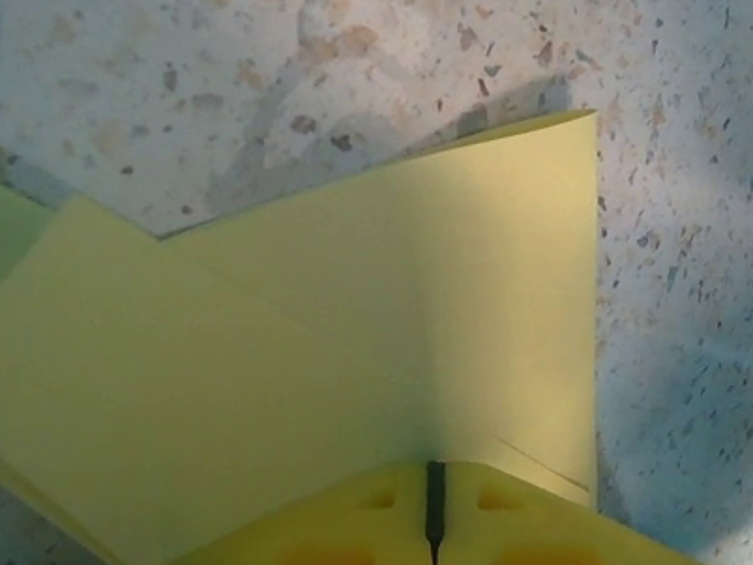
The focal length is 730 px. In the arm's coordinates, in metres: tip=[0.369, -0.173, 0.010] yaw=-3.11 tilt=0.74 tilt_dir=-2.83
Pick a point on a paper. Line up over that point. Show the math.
Paper: pixel (162, 391)
Going straight down, the gripper lands at: (423, 490)
Error right in the image ≈ -0.031 m
Error up in the image ≈ 0.026 m
Image right, in the arm's axes = (cos(yaw), sin(yaw)) = (cos(-3.11), sin(-3.11)) = (-1.000, -0.032)
Image up, in the arm's axes = (-sin(yaw), cos(yaw)) = (0.032, -1.000)
Move = error right × image right + error up × image up = -0.031 × (-1.000, -0.032) + 0.026 × (0.032, -1.000) = (0.032, -0.025) m
Target = tip + move = (0.369, -0.173) + (0.032, -0.025) = (0.401, -0.198) m
Distance to move = √(0.032² + (-0.025)²) = 0.041 m
Lined up to begin with (within 0.02 m)? 0.041 ≥ 0.02, so no
